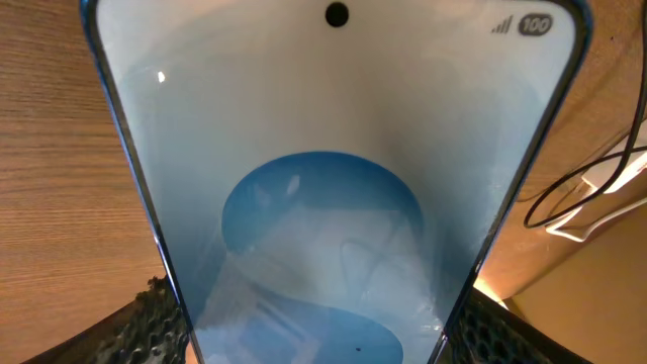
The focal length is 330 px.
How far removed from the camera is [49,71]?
11.2cm

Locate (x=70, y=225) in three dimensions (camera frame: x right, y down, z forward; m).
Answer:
(-0.124, 0.021, 0.159)

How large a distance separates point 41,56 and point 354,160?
0.382 ft

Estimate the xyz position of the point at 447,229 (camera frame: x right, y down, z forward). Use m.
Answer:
(0.026, 0.010, 0.070)

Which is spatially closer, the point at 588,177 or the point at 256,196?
the point at 256,196

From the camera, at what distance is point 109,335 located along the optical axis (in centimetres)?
6.3

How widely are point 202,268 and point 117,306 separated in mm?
190

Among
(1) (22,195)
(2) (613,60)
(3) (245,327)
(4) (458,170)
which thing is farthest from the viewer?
(2) (613,60)

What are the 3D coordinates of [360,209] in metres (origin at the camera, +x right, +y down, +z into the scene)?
(0.007, 0.005, 0.068)

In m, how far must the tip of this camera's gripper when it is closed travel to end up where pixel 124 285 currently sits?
0.170

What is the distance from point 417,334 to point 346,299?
0.025 meters

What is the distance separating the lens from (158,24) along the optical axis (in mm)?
49

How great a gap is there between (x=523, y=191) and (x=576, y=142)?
0.224ft

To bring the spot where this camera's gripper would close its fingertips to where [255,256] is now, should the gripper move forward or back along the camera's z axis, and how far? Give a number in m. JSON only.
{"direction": "back", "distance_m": 0.021}

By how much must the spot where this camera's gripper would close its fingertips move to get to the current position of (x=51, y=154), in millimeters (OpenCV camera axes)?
(-110, -45, 36)

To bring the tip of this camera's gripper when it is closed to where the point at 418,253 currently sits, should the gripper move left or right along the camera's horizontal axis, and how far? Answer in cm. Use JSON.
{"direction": "right", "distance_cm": 2.2}

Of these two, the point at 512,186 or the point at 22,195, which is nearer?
the point at 512,186

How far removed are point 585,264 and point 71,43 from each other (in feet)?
3.018

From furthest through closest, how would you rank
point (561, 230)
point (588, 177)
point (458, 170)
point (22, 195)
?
point (561, 230), point (588, 177), point (22, 195), point (458, 170)

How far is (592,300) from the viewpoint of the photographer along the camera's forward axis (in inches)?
27.17

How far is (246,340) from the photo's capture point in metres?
0.093

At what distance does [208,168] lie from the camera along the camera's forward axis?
6.2cm

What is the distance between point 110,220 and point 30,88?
0.245 ft

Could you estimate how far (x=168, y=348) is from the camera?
85mm

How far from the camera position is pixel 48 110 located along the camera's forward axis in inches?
4.73

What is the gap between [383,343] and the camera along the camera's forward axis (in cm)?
9.3

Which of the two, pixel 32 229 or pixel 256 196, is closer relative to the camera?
pixel 256 196
